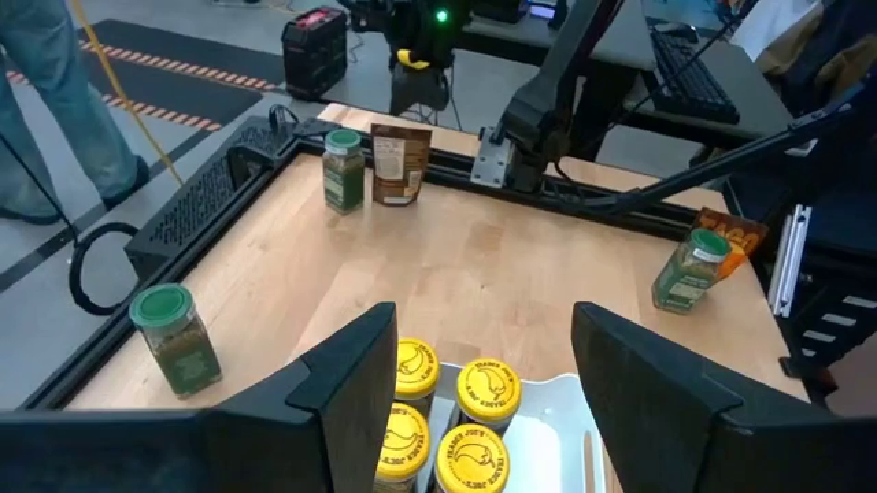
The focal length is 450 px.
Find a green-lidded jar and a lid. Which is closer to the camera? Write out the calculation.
Green-lidded jar: pixel (162, 314), depth: about 34.4 cm
Lid: pixel (473, 466), depth: about 28.6 cm
Depths: 28.6 < 34.4
Closer to the camera: lid
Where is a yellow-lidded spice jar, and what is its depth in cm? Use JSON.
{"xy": [406, 437], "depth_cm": 29.3}
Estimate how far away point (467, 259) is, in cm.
58.8
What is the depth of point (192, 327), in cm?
36.3
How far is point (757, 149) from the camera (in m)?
0.564
